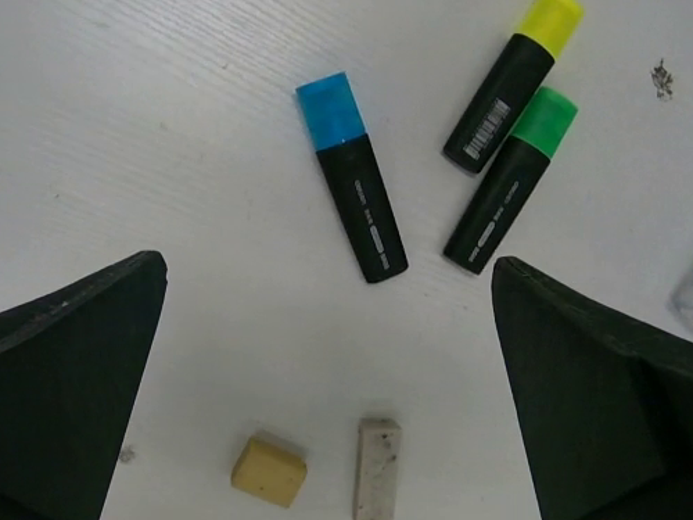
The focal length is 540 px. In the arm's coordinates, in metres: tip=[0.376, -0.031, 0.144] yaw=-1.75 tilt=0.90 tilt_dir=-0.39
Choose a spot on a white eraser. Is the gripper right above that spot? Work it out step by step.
White eraser: at (380, 433)
Where the gripper would land: (270, 233)
Offset right in the image: about 0.055 m
Offset up in the image: about -0.104 m
Image right, in the arm's axes = (cos(yaw), sin(yaw)) = (cos(-1.75), sin(-1.75)) = (-0.178, -0.984)
Image up, in the arm's axes = (-sin(yaw), cos(yaw)) = (0.984, -0.178)
Move = offset right * image right + offset up * image up = 0.055 * (-0.178, -0.984) + (-0.104) * (0.984, -0.178) = (-0.112, -0.036) m
Target = tip + move = (0.376, -0.031) + (-0.112, -0.036) = (0.264, -0.067) m
Length of the move = sqrt((-0.112)^2 + (-0.036)^2) = 0.118 m
Lined up (within 0.02 m)? 0.118 >= 0.02, so no
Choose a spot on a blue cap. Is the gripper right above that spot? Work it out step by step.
Blue cap: at (327, 103)
Where the gripper would land: (270, 233)
Offset right in the image: about 0.024 m
Offset up in the image: about 0.062 m
Image right, in the arm's axes = (cos(yaw), sin(yaw)) = (cos(-1.75), sin(-1.75)) = (-0.178, -0.984)
Image up, in the arm's axes = (-sin(yaw), cos(yaw)) = (0.984, -0.178)
Move = offset right * image right + offset up * image up = 0.024 * (-0.178, -0.984) + 0.062 * (0.984, -0.178) = (0.057, -0.035) m
Target = tip + move = (0.376, -0.031) + (0.057, -0.035) = (0.433, -0.066) m
Length of the move = sqrt(0.057^2 + (-0.035)^2) = 0.067 m
Lined up (within 0.02 m)? 0.067 >= 0.02, so no
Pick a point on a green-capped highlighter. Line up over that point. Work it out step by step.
Green-capped highlighter: at (524, 156)
Where the gripper would land: (270, 233)
Offset right in the image: about 0.129 m
Offset up in the image: about 0.040 m
Image right, in the arm's axes = (cos(yaw), sin(yaw)) = (cos(-1.75), sin(-1.75)) = (-0.178, -0.984)
Image up, in the arm's axes = (-sin(yaw), cos(yaw)) = (0.984, -0.178)
Move = offset right * image right + offset up * image up = 0.129 * (-0.178, -0.984) + 0.040 * (0.984, -0.178) = (0.016, -0.134) m
Target = tip + move = (0.376, -0.031) + (0.016, -0.134) = (0.392, -0.165) m
Length of the move = sqrt(0.016^2 + (-0.134)^2) = 0.135 m
Lined up already (within 0.02 m)? 0.135 >= 0.02, so no
